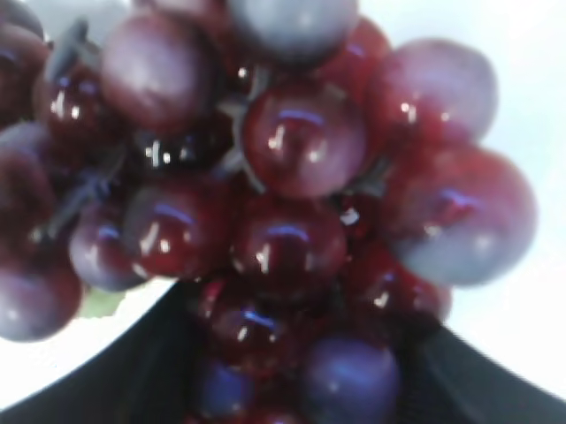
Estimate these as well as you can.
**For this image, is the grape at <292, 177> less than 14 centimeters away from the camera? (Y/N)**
Y

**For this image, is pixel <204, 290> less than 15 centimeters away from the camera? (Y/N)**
Y

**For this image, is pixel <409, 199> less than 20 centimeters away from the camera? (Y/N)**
Y

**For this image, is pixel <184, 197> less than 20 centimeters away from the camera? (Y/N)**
Y

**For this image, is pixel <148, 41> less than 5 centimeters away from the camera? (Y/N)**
N

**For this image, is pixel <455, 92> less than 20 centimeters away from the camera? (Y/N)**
Y

